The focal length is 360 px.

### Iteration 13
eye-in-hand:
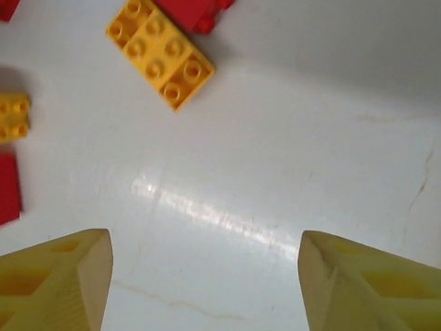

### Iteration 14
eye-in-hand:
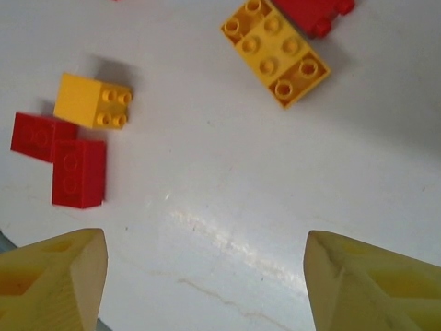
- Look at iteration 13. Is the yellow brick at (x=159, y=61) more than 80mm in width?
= no
